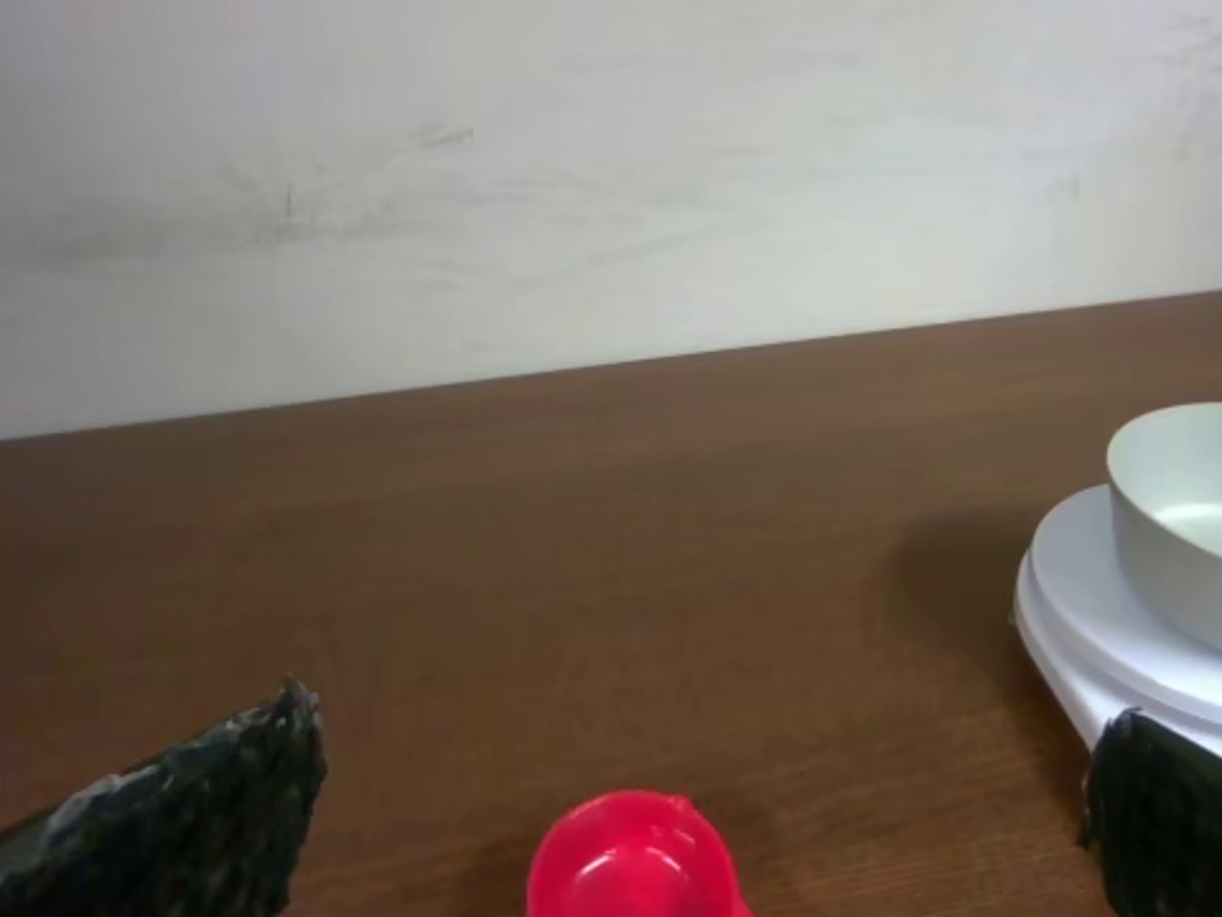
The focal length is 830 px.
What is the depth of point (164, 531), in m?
0.456
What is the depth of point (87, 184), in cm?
50.8
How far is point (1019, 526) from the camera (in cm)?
41.9
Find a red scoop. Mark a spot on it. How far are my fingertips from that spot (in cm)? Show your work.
Where the fingertips would meet: at (711, 753), depth ≈ 9.5 cm
Red scoop: at (630, 862), depth ≈ 25.2 cm
Forward = object depth - fingertip depth = 25.2 - 9.5 = 15.7 cm
Right of the fingertips ≈ -2.7 cm
Down from the fingertips ≈ 8.9 cm
Total distance = √(forward² + right² + down²) = √(15.7² + (-2.7)² + 8.9²) = 18.2 cm
